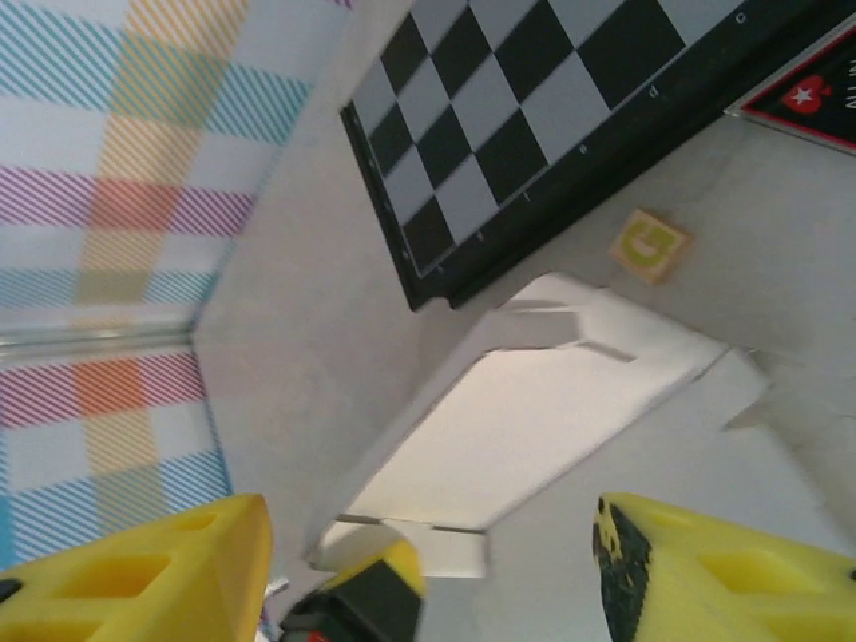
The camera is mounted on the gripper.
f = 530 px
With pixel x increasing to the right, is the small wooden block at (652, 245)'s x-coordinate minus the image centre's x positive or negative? Positive.
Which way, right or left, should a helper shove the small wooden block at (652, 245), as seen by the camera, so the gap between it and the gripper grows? Right.
